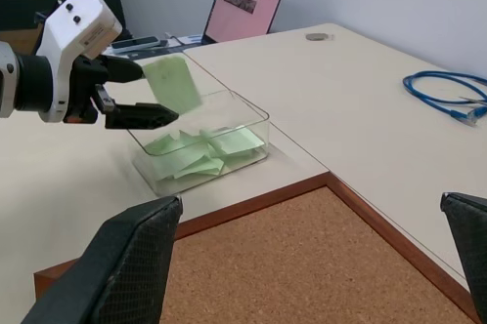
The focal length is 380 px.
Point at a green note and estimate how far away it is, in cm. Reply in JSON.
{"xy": [168, 75], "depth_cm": 43.9}
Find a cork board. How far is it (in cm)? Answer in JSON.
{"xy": [292, 308], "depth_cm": 28.3}
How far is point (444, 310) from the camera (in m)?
0.283
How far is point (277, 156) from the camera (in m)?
0.476
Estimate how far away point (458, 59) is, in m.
0.735
